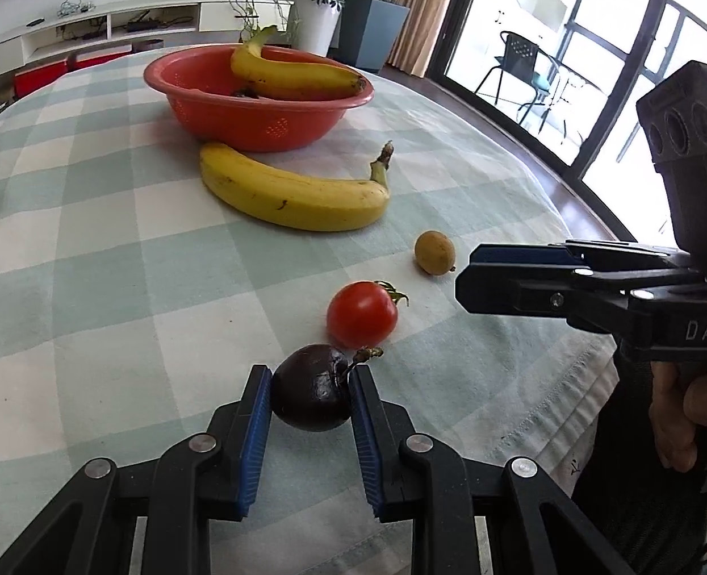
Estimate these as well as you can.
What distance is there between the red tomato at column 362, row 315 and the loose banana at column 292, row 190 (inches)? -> 3.4 inches.
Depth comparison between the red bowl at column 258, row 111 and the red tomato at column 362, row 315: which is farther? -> The red bowl.
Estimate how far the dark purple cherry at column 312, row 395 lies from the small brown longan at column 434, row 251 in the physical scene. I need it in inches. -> 5.1 inches.
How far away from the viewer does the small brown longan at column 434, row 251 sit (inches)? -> 8.2 inches.
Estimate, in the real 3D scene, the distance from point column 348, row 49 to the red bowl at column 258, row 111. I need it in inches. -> 91.1 inches.
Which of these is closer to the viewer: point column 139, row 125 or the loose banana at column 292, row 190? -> The loose banana at column 292, row 190.
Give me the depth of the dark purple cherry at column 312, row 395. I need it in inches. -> 4.2 inches.
